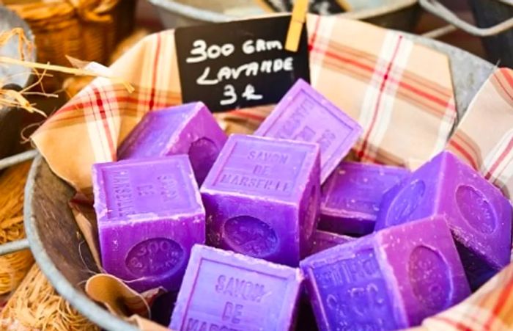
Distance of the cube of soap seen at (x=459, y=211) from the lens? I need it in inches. 28.3 in
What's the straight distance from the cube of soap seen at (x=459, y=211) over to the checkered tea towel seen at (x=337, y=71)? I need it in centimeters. 17.5 cm
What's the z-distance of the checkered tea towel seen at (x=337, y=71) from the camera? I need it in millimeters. 846 mm
